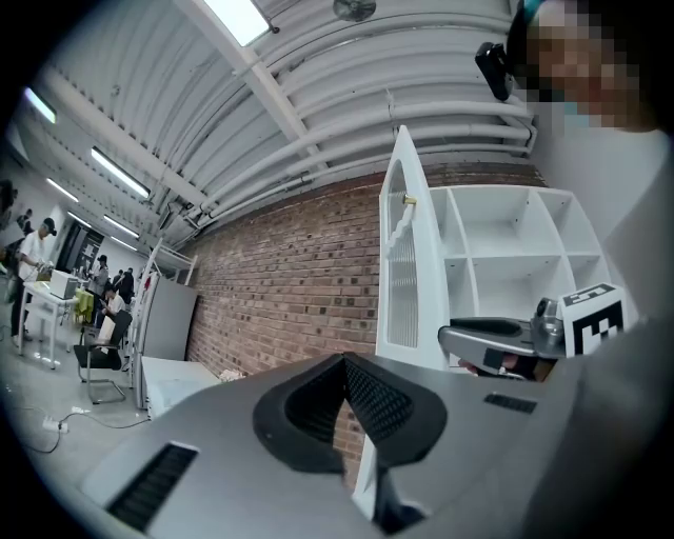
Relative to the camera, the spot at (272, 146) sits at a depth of 127.8 centimetres.
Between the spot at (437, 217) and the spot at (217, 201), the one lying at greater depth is the spot at (217, 201).
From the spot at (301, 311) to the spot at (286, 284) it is 22.9 centimetres.
